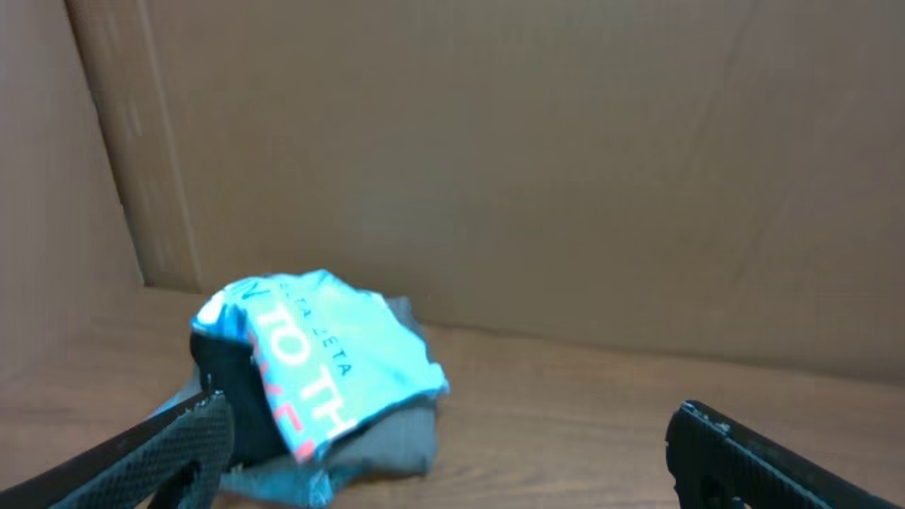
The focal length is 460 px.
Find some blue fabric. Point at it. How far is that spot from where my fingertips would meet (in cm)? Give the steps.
Where the fingertips would meet: at (450, 418), depth ≈ 9.5 cm
Blue fabric: at (344, 365), depth ≈ 45.7 cm
Ahead = object depth - fingertip depth = 45.7 - 9.5 = 36.2 cm
Right of the fingertips ≈ -10.9 cm
Down from the fingertips ≈ 7.6 cm
Straight-line distance = √(ahead² + right² + down²) = √(36.2² + (-10.9)² + 7.6²) = 38.6 cm
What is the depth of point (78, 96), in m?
0.599
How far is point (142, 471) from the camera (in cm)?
6.9
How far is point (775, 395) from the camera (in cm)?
65.7
